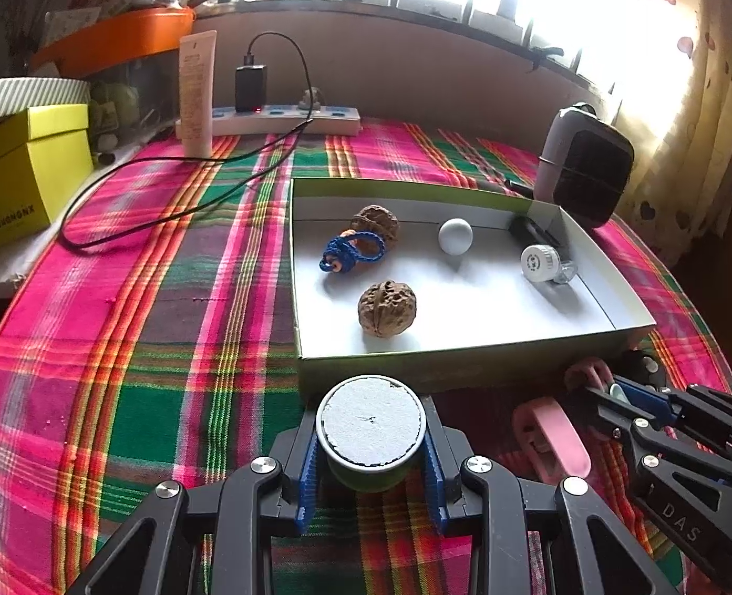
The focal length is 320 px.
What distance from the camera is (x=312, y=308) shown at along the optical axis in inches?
6.75

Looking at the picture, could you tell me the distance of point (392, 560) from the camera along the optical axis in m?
0.09

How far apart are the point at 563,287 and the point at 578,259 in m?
0.04

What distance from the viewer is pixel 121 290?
162mm

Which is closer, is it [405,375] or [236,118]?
[405,375]

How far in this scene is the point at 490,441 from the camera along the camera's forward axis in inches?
5.20

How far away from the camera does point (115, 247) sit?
0.619 feet

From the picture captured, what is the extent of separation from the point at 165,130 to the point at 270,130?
20.0 cm

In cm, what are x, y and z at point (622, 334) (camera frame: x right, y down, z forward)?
(15.9, 1.9, 15.3)

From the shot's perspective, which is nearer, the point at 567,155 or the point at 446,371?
the point at 446,371

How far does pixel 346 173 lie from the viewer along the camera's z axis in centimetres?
29.8

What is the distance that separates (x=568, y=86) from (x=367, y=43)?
44.3 centimetres

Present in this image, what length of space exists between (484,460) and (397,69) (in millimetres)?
623

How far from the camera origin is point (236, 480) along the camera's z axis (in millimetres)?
68

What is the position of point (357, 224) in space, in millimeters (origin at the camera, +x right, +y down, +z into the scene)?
(-6, -45, 199)

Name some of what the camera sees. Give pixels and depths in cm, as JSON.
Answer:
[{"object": "shallow box", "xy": [475, 352], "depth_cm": 12.3}, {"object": "white-capped vial", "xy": [543, 262], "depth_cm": 20.6}, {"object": "white ball", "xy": [455, 236], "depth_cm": 21.3}, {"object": "white round lid", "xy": [370, 421], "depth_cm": 9.4}]

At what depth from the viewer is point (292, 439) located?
89mm

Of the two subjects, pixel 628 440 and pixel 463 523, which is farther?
pixel 628 440
